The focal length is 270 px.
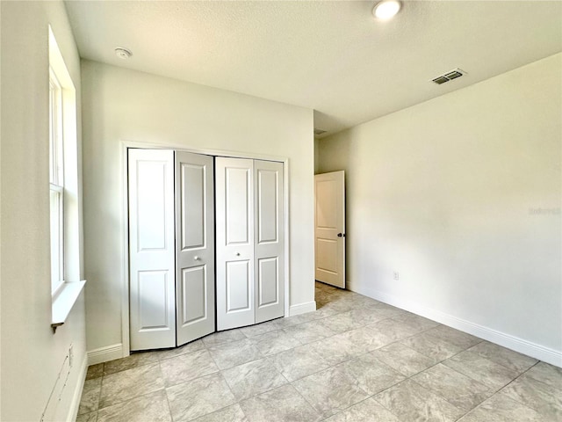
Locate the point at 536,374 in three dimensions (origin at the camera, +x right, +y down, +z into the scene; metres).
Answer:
(2.16, 1.39, 2.26)

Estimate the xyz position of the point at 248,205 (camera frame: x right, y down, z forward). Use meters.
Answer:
(-0.38, -0.07, 3.19)

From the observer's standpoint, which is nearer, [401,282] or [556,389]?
[556,389]

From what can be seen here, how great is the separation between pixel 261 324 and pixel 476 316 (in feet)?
8.01

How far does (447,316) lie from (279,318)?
204 centimetres

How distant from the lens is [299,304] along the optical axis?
359cm

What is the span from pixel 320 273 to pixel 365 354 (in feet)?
8.33

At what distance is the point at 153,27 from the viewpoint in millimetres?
2039

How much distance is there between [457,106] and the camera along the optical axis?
309cm

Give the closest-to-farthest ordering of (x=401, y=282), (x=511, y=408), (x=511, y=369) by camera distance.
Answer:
(x=511, y=408), (x=511, y=369), (x=401, y=282)

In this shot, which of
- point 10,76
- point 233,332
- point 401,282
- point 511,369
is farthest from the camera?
point 401,282

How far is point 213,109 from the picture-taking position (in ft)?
9.89

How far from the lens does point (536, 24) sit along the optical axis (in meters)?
2.01

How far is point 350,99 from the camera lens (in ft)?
11.1

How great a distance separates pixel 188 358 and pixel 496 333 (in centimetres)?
315

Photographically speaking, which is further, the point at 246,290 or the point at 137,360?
the point at 246,290

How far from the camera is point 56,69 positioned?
182cm

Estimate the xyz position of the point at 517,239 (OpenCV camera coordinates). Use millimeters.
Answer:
(2354, 284, 2650)

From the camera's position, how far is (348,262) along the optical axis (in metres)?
4.67

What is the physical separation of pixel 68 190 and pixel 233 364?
2.01 meters

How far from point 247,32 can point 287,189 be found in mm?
1823

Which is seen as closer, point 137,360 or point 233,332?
point 137,360

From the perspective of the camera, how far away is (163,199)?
2.64 metres
